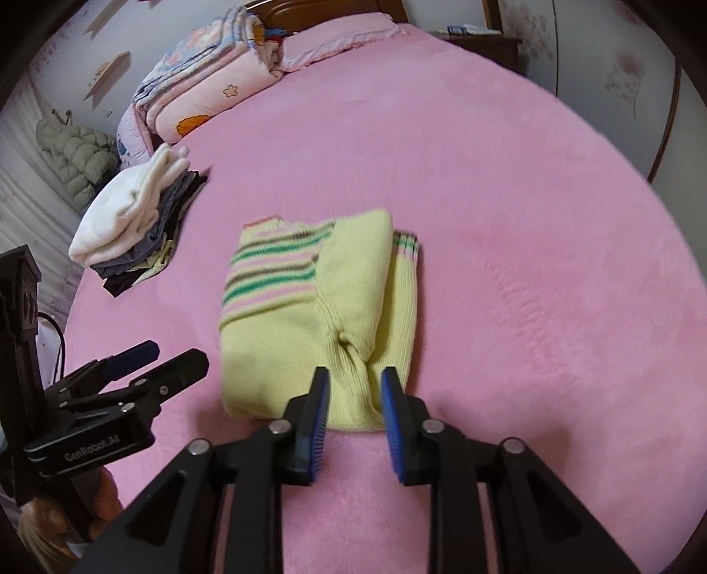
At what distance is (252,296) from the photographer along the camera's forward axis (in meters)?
0.23

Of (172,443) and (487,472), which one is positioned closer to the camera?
(487,472)

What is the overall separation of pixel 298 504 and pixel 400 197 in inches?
12.69

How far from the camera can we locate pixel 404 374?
7.26 inches

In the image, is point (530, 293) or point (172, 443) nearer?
point (530, 293)

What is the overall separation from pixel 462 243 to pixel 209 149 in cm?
80.2

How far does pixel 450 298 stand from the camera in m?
0.21

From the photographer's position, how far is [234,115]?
2.482ft

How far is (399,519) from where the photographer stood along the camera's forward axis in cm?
14.5

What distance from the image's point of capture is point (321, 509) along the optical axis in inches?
6.38

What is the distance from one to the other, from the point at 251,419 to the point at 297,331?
0.10m

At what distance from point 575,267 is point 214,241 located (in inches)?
18.49

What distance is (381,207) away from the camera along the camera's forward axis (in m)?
0.29

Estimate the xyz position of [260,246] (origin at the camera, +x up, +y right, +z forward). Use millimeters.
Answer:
(58, -94, 256)

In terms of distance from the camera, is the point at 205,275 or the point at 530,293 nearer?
the point at 530,293

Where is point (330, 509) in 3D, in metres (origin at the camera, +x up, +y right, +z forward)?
(-0.155, -0.018, 0.160)

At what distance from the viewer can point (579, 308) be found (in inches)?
6.61

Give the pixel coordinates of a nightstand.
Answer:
(481, 43)
